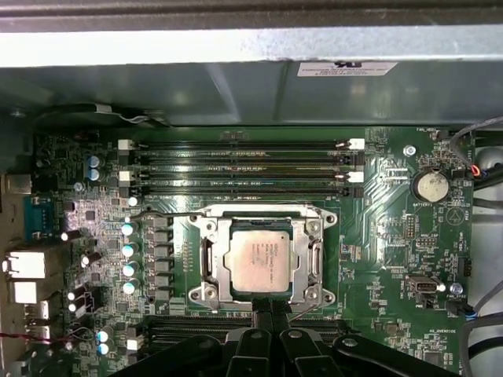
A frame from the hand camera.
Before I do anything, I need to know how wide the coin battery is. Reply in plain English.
It measures about 0.023 meters.
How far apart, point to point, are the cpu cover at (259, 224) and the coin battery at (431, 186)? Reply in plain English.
0.116 meters or so.
